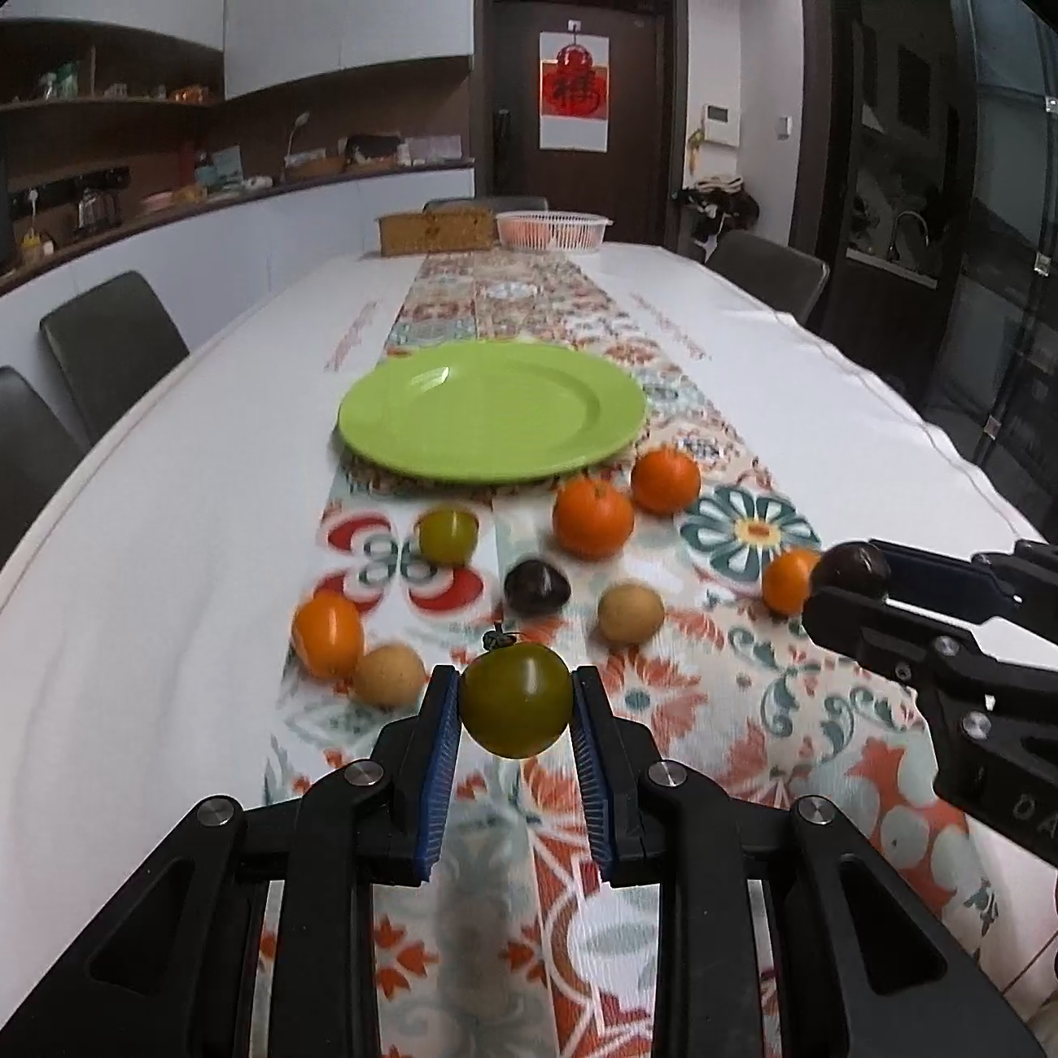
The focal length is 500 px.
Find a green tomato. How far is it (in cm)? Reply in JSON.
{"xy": [517, 710], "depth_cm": 10.3}
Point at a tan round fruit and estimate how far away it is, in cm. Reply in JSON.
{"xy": [631, 613], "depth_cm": 20.1}
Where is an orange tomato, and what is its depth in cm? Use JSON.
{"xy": [330, 636], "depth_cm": 18.8}
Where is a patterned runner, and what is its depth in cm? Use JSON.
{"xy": [692, 692], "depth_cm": 19.5}
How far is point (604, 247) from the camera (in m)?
1.05
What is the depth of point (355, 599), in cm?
23.4
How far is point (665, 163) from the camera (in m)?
1.82
